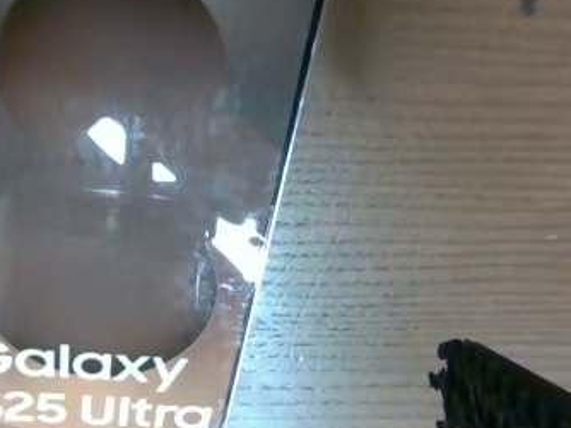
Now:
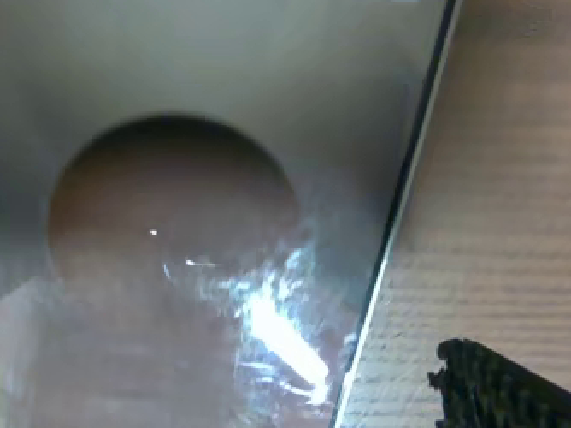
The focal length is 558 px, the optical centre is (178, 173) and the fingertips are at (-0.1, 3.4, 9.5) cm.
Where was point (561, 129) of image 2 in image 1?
out of view
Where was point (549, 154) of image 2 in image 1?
[451, 7]
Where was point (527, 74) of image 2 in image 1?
out of view
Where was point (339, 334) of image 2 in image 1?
[262, 172]
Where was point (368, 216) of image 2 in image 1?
[288, 59]
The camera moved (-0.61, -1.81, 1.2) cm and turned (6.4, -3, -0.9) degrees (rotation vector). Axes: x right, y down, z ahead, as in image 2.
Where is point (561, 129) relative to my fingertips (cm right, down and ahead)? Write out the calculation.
Match in image 1: out of view, so can't triangulate
Depth by eye ≈ 10.4 cm
Right of the camera = (x - centre x) * depth / focal length = (561 - 178) * 10.4 / 558 = 7.1 cm
Down from the camera = (y - centre y) * depth / focal length = (129 - 173) * 10.4 / 558 = -0.8 cm
From the fingertips = (right, down, depth) - fingertips = (7.1, -0.8, 10.4) - (-0.1, 3.4, 9.5) = (7.2, -4.2, 0.9) cm
Is that point where the fingertips would close? no
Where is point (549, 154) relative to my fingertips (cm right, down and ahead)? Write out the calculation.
Match in image 1: (451, 7)
Lens distortion: small
Without the rotation = (451, 7) rotated by (-6.4, 3, 0.9) degrees = (483, 74)
Shift in y = 74 - 154 = -80 px
Pixels from centre = 74 - 173 = -99 px
Depth = (focal length * move down - pixels from centre * move ahead) / shift = (558 * (-1.81) - (-99) * 1.2) / (-80) = (-1009.98 - (-118.8)) / (-80) = -891.18 / (-80) = 11.1 cm
Right of the camera = (x - centre x) * depth / focal length = (549 - 178) * 11.1 / 558 = 7.4 cm
Down from the camera = (y - centre y) * depth / focal length = (154 - 173) * 11.1 / 558 = -0.4 cm
From the fingertips = (right, down, depth) - fingertips = (7.4, -0.4, 11.1) - (-0.1, 3.4, 9.5) = (7.5, -3.8, 1.6) cm
Is that point where the fingertips would close? no
